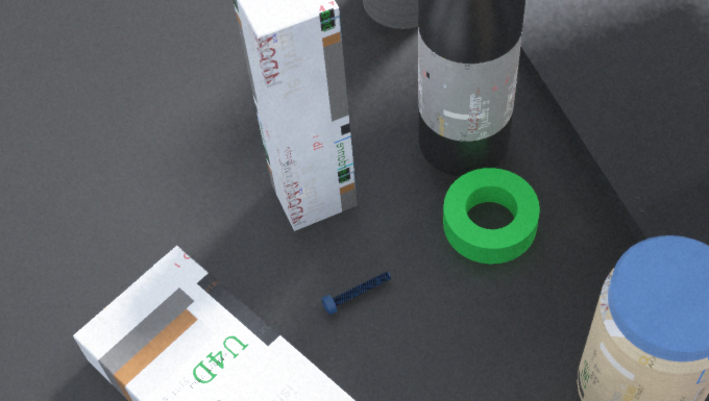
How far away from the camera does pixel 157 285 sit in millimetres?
638

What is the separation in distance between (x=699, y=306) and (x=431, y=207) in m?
0.22

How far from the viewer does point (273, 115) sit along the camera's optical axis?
591 mm

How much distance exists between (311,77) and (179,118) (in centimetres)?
19.6

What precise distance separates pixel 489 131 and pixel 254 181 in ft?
0.52

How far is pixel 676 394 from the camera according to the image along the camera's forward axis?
54.5 cm

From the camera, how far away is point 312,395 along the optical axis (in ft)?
1.96

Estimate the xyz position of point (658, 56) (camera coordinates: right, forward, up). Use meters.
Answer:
(0.205, 0.739, 0.097)

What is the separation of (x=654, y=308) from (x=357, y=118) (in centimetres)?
28.3

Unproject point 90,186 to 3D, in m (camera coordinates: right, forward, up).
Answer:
(-0.176, 0.722, 0.009)

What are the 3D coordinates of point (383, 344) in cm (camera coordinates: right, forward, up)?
(1.7, 65.1, -8.6)

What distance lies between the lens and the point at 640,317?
1.700 feet

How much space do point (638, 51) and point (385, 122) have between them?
0.586 feet

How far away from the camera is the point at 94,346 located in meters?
0.62

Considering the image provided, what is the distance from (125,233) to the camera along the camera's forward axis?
2.301ft

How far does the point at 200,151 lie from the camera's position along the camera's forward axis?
733 mm

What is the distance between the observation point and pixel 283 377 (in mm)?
604

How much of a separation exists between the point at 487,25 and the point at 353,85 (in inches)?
7.13
